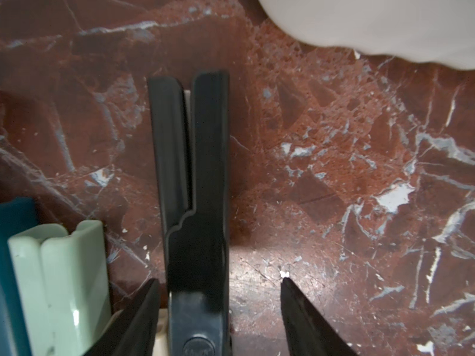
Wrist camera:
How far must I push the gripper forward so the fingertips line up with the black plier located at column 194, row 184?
18 millimetres.

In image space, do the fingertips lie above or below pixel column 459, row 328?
Above.

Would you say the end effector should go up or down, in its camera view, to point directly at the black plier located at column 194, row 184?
Up.

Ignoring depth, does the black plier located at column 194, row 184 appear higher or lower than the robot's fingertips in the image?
Higher.

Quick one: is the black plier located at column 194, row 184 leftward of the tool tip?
Yes.

